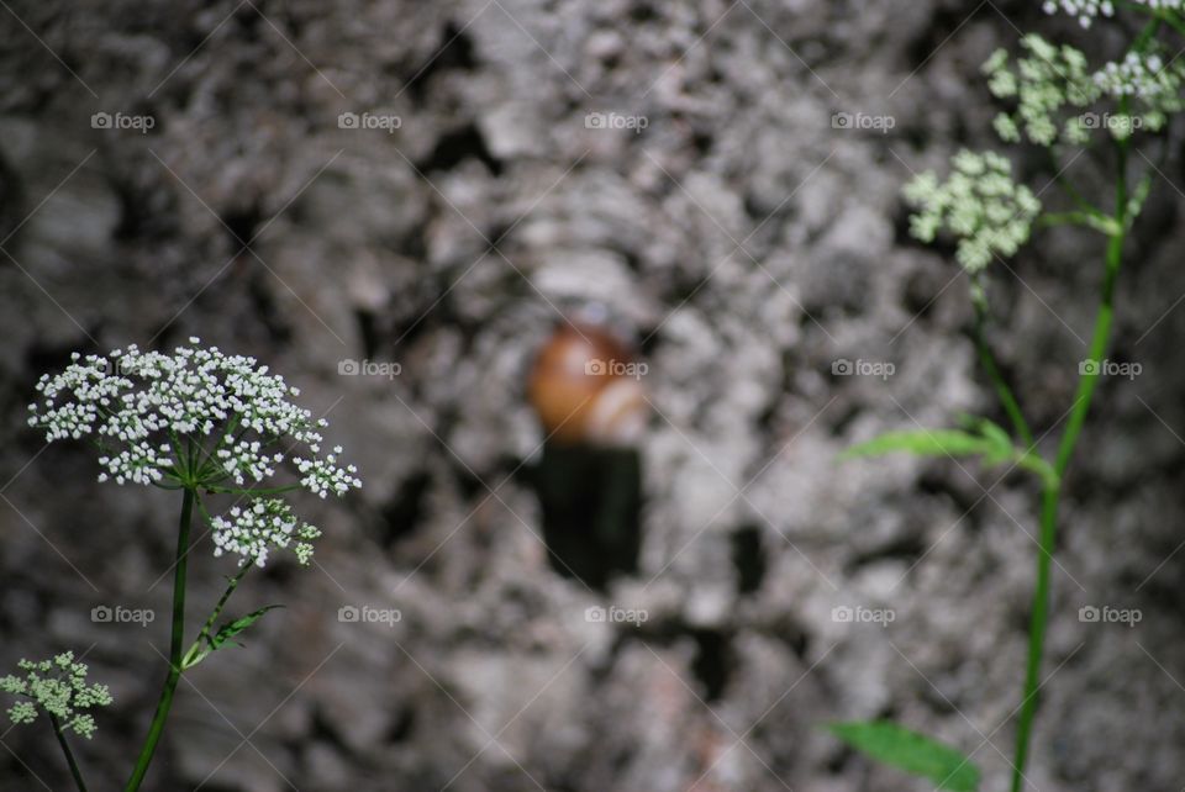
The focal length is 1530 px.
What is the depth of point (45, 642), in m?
0.377
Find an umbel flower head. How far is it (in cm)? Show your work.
Pixel: (199, 437)
Endpoints: (46, 375), (345, 494)
Size in the image = sqrt((345 - 46)**2 + (494 - 375)**2) = 322 px
Actual size ~ 5.1 cm
Distance from the camera = focal length * actual size / size in the image = 1530 * 5.1 / 322 = 24.2 cm
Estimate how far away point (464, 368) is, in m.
0.405
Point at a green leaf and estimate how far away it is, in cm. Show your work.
Pixel: (910, 753)
Endpoints: (833, 723), (978, 780)
Size in the image = sqrt((978 - 833)**2 + (780 - 723)**2) = 156 px
Actual size ~ 3.1 cm
Distance from the camera = focal length * actual size / size in the image = 1530 * 3.1 / 156 = 30.4 cm
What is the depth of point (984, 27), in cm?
44.9
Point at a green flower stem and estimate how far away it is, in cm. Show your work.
Pixel: (1062, 466)
Endpoints: (1012, 787), (1126, 146)
Size in the image = sqrt((1126 - 1012)**2 + (787 - 146)**2) = 651 px
Actual size ~ 12.8 cm
Distance from the camera = focal length * actual size / size in the image = 1530 * 12.8 / 651 = 30.1 cm
